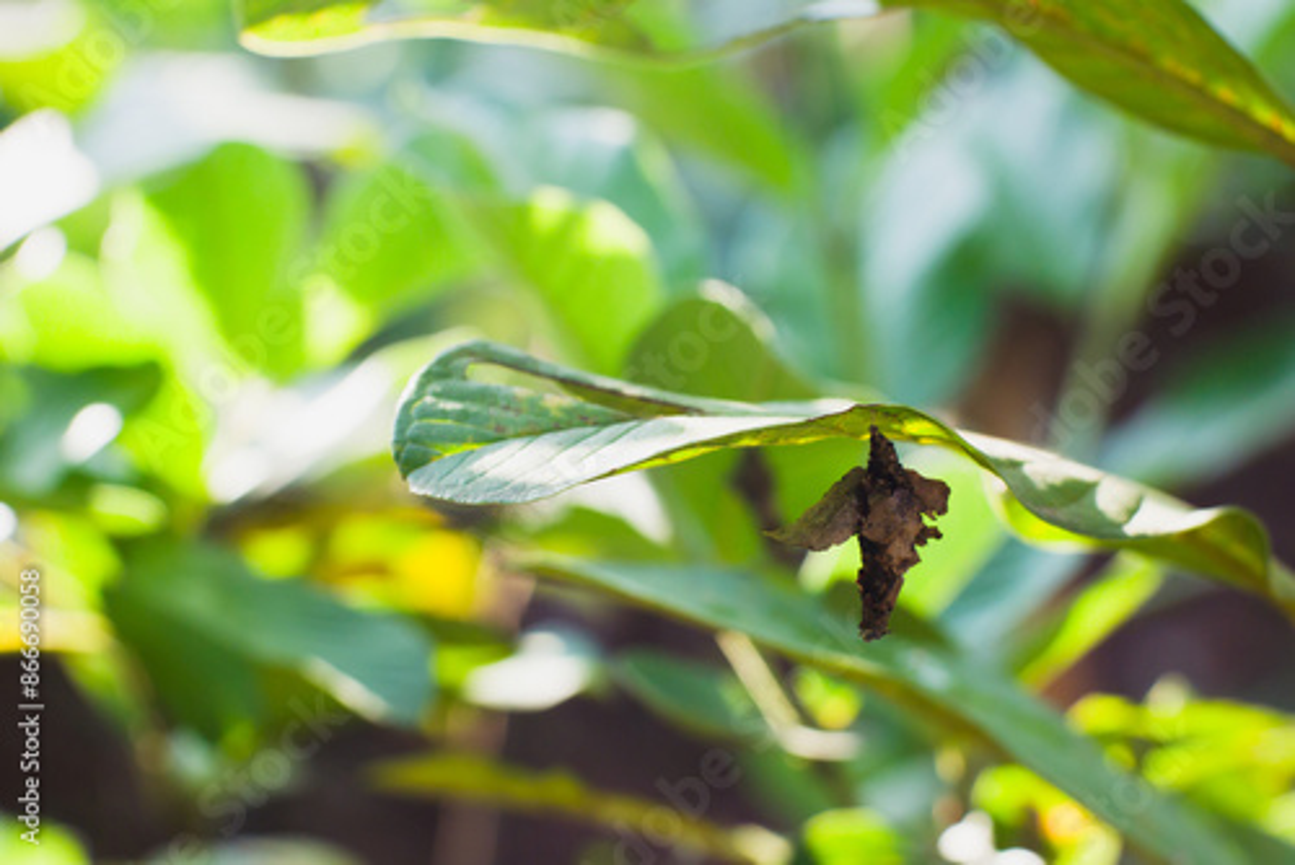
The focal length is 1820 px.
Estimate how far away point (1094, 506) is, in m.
0.270
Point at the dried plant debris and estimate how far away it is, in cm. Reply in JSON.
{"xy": [876, 527], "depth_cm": 25.8}
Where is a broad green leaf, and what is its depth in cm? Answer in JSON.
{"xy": [260, 640], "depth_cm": 39.4}
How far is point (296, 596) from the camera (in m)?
0.404
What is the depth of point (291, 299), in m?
0.450
